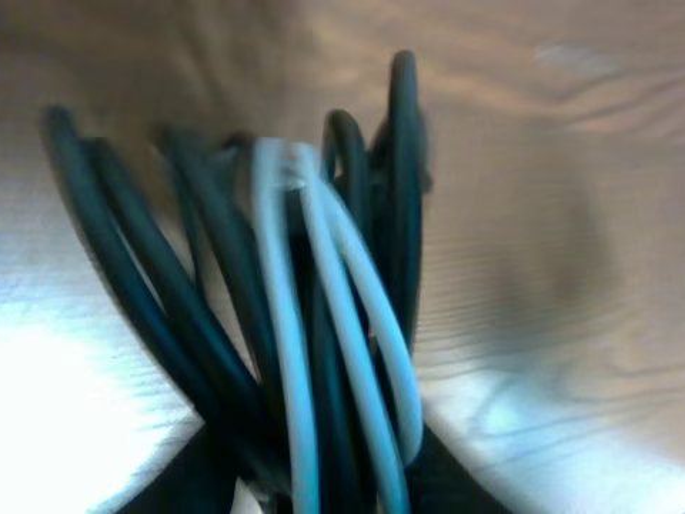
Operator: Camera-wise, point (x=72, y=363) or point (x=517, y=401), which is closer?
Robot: point (x=72, y=363)
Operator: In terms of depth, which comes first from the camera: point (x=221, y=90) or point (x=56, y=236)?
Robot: point (x=56, y=236)
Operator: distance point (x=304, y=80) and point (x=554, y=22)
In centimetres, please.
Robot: 19.6
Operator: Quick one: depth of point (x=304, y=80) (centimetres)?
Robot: 21.3
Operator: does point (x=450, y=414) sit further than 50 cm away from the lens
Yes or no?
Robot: No
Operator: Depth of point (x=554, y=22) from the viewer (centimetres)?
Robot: 30.9
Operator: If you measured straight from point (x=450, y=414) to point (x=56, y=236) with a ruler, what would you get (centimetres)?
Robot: 25.9
